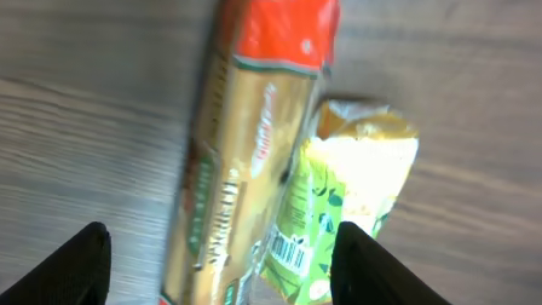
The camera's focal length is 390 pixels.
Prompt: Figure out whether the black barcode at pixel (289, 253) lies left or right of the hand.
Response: right

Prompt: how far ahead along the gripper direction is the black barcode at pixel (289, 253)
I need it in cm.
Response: 11.1

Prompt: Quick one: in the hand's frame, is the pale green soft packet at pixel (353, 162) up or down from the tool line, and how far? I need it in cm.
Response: down by 6.2

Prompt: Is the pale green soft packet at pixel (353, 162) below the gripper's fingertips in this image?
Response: no

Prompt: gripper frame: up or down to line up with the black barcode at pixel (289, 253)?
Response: down

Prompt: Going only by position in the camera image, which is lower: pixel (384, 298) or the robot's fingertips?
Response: pixel (384, 298)

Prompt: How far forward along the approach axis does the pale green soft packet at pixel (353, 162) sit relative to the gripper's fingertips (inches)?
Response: 4.9

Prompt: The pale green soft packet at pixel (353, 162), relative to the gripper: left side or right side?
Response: right

